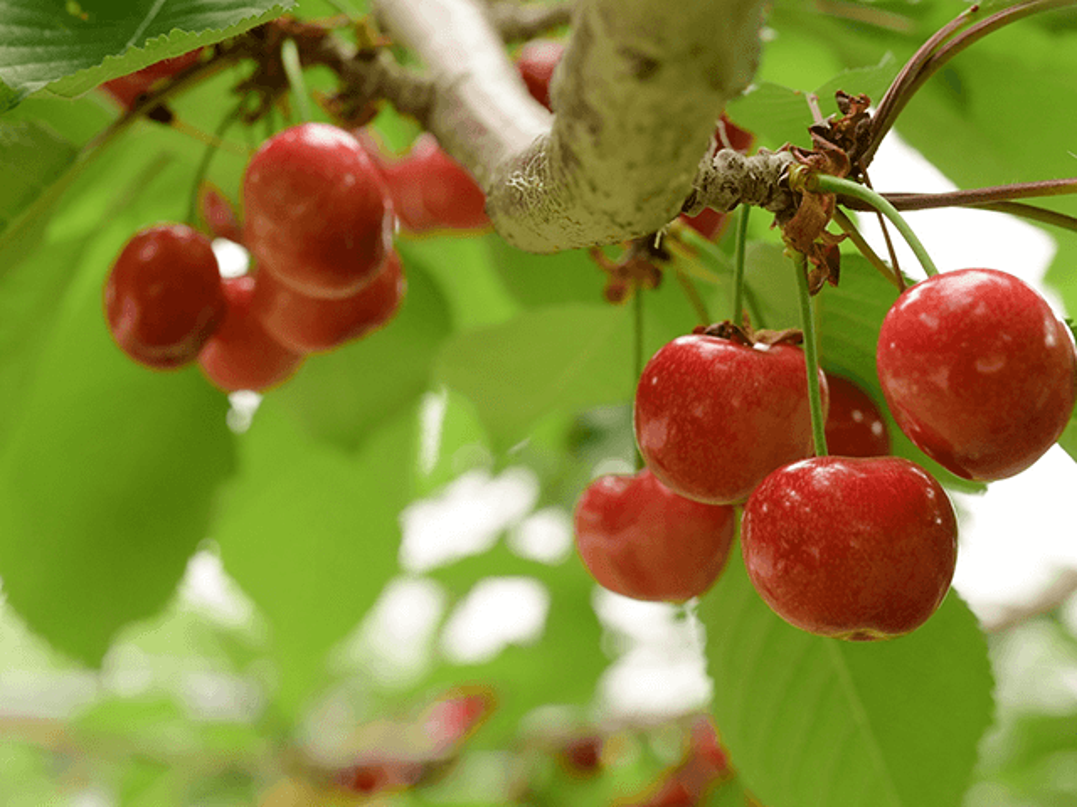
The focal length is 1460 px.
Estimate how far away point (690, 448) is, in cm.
18.1
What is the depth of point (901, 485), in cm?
16.8
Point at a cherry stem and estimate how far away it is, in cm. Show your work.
Position in the image: (811, 358)
Opposite edges: (800, 254), (822, 456)
Size in the image = sqrt((822 - 800)**2 + (456 - 254)**2) = 203 px
True size ~ 2.5 cm
Distance = focal length * true size / size in the image = 1460 * 2.5 / 203 = 18.0 cm
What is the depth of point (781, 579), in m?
0.169
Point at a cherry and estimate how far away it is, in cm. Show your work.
Position in the image: (850, 545)
Opposite edges: (741, 535), (956, 555)
Size in the image = sqrt((956 - 741)**2 + (555 - 535)**2) = 216 px
True size ~ 2.5 cm
Distance = focal length * true size / size in the image = 1460 * 2.5 / 216 = 16.9 cm
